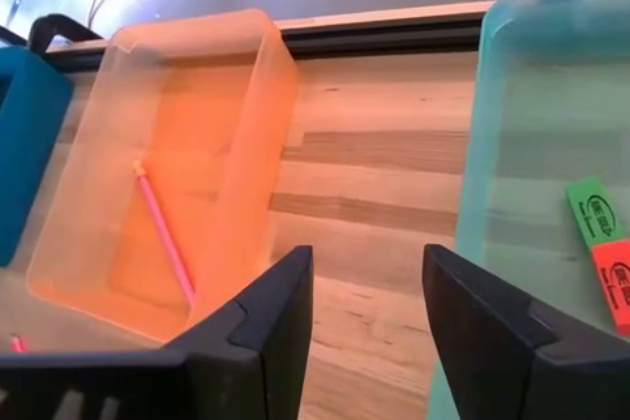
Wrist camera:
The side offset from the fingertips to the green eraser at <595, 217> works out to 14.3 centimeters right.
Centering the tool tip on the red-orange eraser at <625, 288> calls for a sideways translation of 14.9 centimeters right.
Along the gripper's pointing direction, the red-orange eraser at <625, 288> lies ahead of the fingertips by 10.1 centimeters.
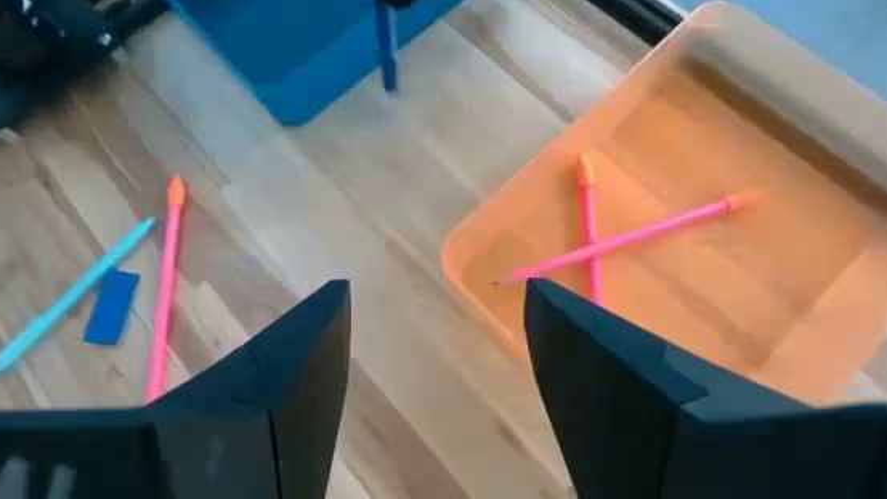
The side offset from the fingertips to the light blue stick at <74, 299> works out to 23.4 centimeters left.
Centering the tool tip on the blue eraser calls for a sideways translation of 20.6 centimeters left.
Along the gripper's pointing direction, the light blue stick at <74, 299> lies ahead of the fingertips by 21.7 centimeters.
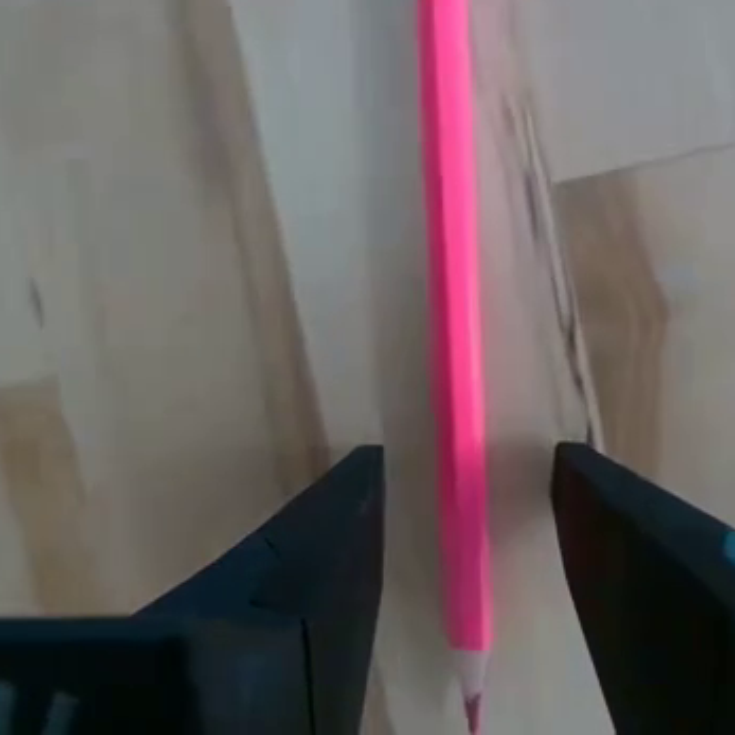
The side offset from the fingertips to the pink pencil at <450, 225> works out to 0.5 centimeters left.
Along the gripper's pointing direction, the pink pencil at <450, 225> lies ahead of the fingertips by 0.8 centimeters.
